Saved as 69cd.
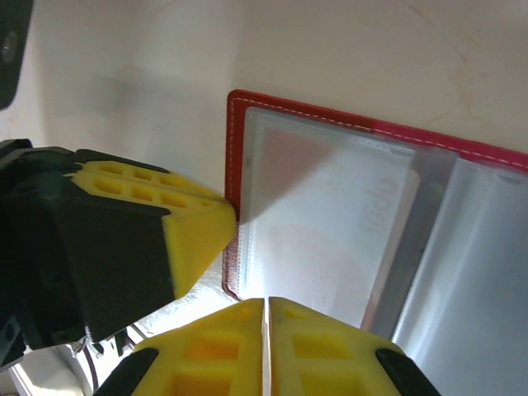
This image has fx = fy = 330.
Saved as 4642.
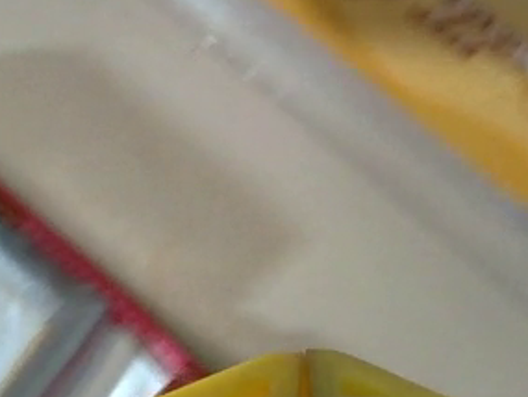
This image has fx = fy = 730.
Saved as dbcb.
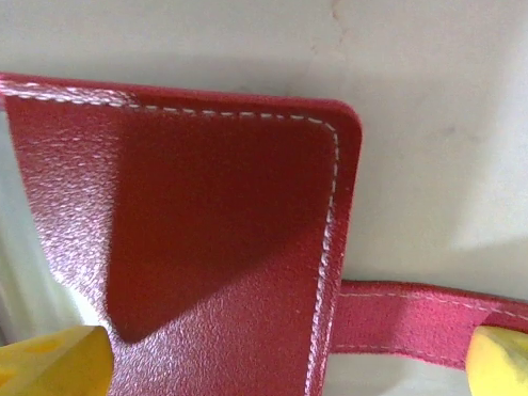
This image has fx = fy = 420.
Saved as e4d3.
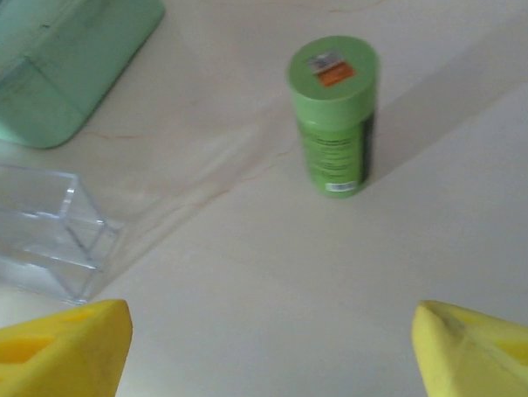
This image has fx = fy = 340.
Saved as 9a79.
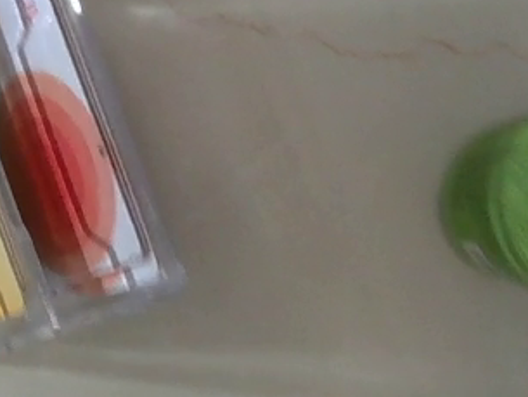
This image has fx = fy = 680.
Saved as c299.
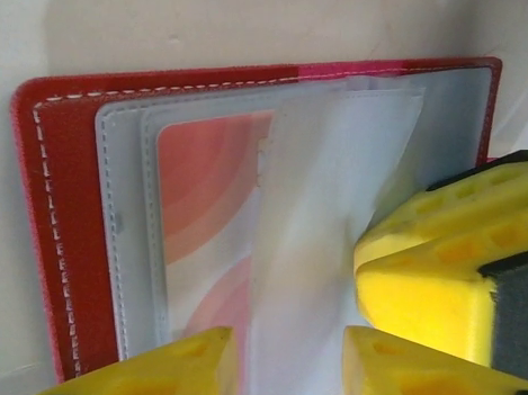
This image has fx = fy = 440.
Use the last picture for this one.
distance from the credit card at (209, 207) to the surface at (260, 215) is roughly 1.5 centimeters
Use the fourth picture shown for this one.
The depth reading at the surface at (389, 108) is 29.0 centimeters.
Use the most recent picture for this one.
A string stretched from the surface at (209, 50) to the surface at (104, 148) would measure 2.9 centimeters.
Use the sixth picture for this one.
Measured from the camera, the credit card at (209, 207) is 9.6 centimeters away.
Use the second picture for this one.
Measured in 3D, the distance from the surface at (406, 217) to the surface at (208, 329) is 4.4 centimeters.
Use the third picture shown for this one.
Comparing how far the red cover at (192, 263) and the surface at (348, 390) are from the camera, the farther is the surface at (348, 390).
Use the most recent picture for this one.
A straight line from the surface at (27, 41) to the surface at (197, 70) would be 3.0 centimeters long.
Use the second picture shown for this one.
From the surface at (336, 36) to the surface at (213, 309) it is 6.2 centimeters.
